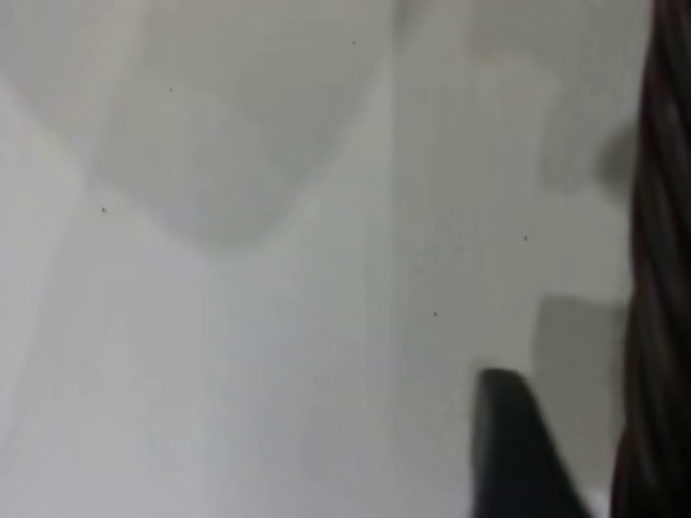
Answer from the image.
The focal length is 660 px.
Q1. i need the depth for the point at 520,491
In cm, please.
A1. Estimated at 8.6cm.

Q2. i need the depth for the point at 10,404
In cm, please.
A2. Estimated at 33.7cm.

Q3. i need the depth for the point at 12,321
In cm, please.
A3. Estimated at 33.1cm.

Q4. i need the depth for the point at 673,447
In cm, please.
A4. Estimated at 11.8cm.

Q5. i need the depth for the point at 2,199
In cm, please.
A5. Estimated at 32.5cm.

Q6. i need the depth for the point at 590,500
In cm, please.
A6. Estimated at 21.3cm.

